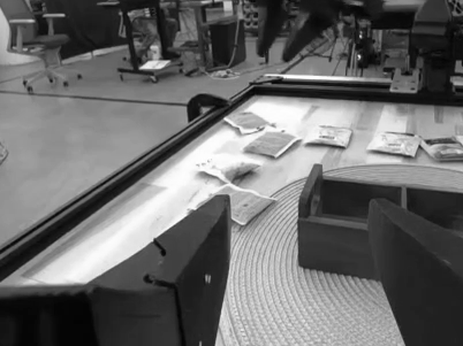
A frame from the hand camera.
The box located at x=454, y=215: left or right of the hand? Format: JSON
{"result": "right"}

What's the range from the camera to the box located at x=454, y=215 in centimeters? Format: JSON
{"result_cm": 33.1}

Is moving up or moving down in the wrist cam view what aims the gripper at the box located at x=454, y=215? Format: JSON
{"result": "down"}

